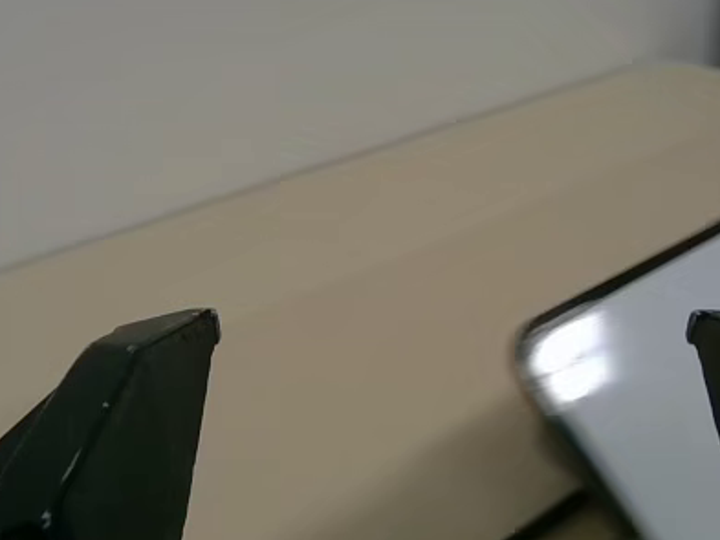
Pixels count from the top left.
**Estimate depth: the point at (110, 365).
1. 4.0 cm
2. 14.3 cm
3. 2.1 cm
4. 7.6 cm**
4.

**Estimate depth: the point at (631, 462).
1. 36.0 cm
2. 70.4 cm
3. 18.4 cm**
3.

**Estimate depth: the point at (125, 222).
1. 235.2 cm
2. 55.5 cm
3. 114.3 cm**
2.

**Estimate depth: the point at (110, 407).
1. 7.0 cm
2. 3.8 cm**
1.

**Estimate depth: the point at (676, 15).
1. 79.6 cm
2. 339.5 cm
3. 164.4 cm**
1.

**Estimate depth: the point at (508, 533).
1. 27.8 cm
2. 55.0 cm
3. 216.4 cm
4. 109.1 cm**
1.

